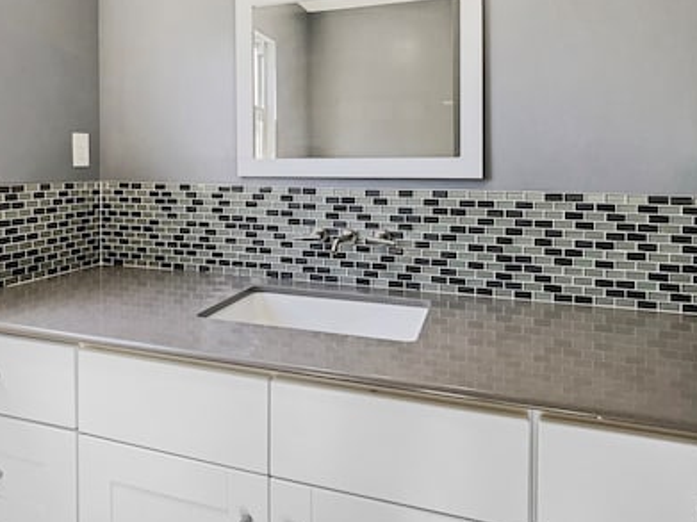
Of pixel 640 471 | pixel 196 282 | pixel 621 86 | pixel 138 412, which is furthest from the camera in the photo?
pixel 196 282

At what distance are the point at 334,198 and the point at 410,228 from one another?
0.81 ft

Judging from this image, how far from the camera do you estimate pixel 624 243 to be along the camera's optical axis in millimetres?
1454

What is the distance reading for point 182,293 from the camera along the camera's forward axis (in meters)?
1.57

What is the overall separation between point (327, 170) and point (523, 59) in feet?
1.99

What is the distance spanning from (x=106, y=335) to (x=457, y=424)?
2.39 feet

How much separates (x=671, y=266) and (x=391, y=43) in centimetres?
93

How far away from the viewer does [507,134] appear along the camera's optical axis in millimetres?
1525

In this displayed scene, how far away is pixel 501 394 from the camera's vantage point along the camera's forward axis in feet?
2.98

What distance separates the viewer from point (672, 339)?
1.23 metres

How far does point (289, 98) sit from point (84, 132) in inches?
29.5

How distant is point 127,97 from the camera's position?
190cm

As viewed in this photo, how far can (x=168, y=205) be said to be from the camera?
1880 mm

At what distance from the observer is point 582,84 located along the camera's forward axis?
4.78 ft

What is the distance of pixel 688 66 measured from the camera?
1382 millimetres

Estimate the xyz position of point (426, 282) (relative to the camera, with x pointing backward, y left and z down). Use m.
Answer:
(-1.62, -0.22, 0.06)

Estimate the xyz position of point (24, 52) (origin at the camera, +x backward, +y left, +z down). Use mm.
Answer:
(-1623, 973, -625)

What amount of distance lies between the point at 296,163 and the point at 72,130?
0.79m

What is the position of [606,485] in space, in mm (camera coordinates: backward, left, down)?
(-883, -389, 339)

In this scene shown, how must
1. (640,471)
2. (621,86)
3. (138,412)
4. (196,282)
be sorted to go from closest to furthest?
(640,471) < (138,412) < (621,86) < (196,282)

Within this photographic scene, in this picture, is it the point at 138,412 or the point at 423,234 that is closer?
the point at 138,412

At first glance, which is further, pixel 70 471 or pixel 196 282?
pixel 196 282

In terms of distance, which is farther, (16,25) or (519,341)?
(16,25)
